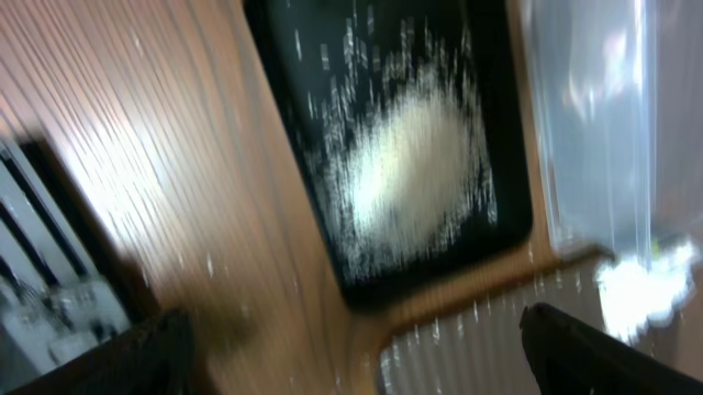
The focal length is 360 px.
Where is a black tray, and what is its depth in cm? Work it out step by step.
Pixel: (311, 21)
Endpoints: (297, 159), (515, 84)
Apparent size = √((515 - 297)² + (159 - 84)²) = 231 px
True size ≈ 18.8 cm
Depth = focal length × true size / apparent size = 360 × 18.8 / 231 = 29.3 cm
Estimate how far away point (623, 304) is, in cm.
42.4
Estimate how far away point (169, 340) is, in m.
0.085
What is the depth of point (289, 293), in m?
0.325
